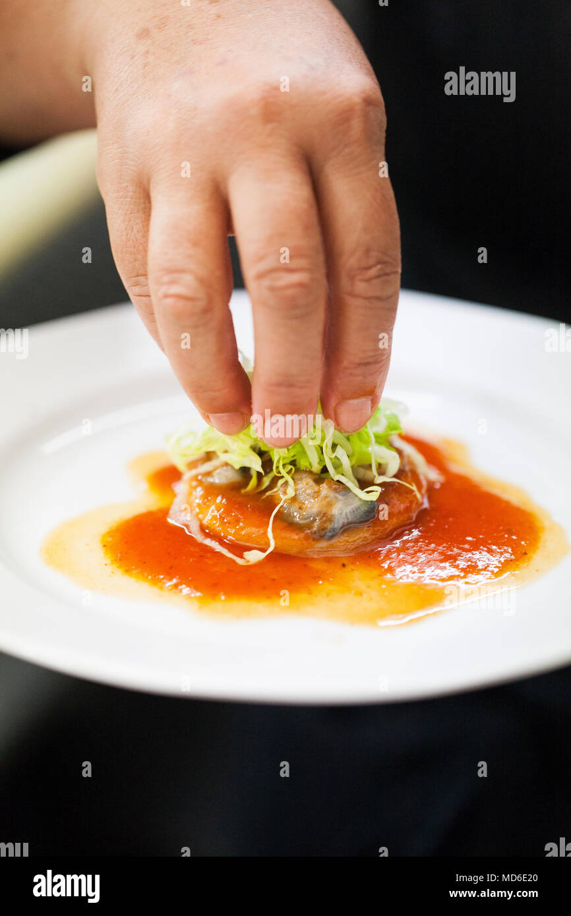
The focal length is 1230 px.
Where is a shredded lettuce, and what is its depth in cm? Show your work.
Pixel: (300, 453)
Opposite edges: (171, 455), (397, 453)
Apparent size = √((397 - 171)² + (455 - 453)²) = 226 px
True size ≈ 7.1 cm
Distance = focal length · true size / apparent size = 1230 · 7.1 / 226 = 38.6 cm
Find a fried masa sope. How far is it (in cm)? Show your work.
Pixel: (299, 489)
Opposite edges: (176, 497), (427, 482)
Apparent size = √((427 - 176)² + (497 - 482)²) = 251 px
True size ≈ 7.8 cm
Distance = focal length · true size / apparent size = 1230 · 7.8 / 251 = 38.2 cm
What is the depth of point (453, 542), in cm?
36.6
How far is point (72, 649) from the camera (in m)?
0.29
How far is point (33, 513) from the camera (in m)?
0.38
